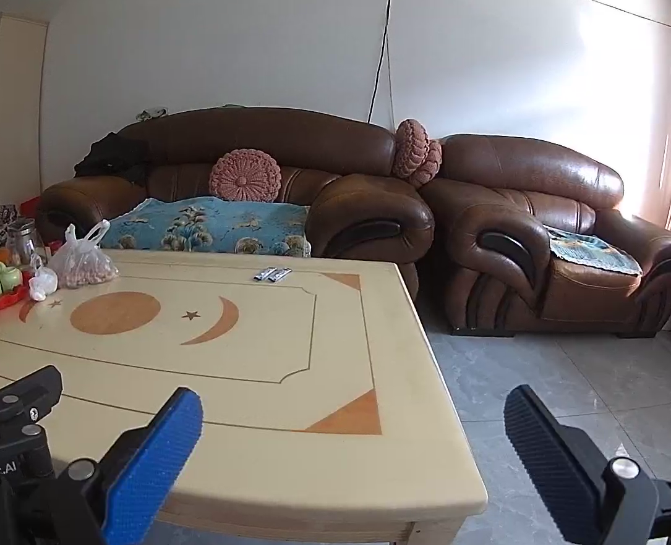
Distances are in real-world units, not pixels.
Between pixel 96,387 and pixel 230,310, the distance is 0.32 m.
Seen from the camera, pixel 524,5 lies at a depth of 1.79 m.
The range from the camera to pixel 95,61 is 1.97 m.
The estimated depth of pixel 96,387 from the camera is 0.48 m.
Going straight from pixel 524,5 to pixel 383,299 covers 2.33 m.
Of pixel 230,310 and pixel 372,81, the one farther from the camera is pixel 372,81.
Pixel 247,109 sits 1.99 m from the camera.
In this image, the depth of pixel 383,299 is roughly 0.84 m.
